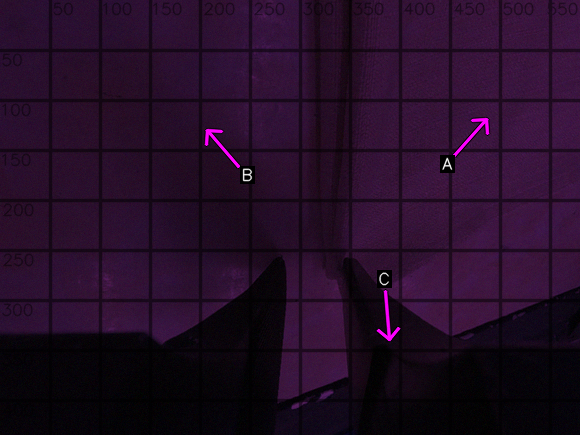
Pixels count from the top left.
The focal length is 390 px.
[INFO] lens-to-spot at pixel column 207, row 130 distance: 11.0 cm
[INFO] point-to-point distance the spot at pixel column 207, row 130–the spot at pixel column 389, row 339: 7.3 cm
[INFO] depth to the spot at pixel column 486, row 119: 15.6 cm
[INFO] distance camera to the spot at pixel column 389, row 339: 7.3 cm
